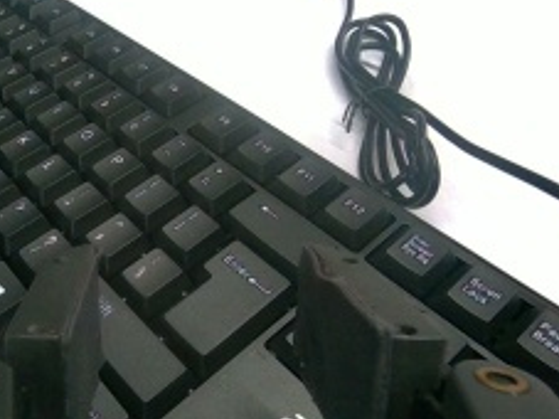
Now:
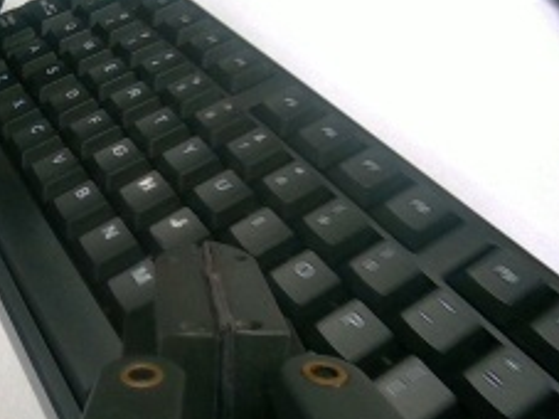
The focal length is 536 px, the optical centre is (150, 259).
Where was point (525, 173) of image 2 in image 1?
[275, 77]
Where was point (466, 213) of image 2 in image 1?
[209, 91]
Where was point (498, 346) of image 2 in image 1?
[215, 162]
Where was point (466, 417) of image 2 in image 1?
[192, 208]
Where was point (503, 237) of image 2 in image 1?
[232, 103]
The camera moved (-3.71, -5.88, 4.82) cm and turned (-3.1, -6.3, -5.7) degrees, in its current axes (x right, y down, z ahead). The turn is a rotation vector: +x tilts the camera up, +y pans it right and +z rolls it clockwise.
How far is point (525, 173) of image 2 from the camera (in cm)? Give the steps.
In image 1: (275, 77)
Lens distortion: small
With the camera's turn undone = (275, 77) rotated by (3.1, 6.3, 5.7) degrees = (362, 54)
Disparity in x = 362 - 525 = -163 px
Pixels from centre = 362 - 150 = 212 px
Depth = (focal length × move right - pixels from centre × move ahead) / disparity = (536 × (-3.71) - 212 × 4.82) / (-163) = (-1988.56 - 1021.84) / (-163) = -3010.4 / (-163) = 18.5 cm
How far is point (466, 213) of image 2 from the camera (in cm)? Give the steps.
In image 1: (209, 91)
Lens distortion: small
With the camera's turn undone = (209, 91) rotated by (3.1, 6.3, 5.7) degrees = (290, 65)
Disparity in x = 290 - 466 = -176 px
Pixels from centre = 290 - 150 = 140 px
Depth = (focal length × move right - pixels from centre × move ahead) / disparity = (536 × (-3.71) - 140 × 4.82) / (-176) = (-1988.56 - 674.8) / (-176) = -2663.36 / (-176) = 15.1 cm
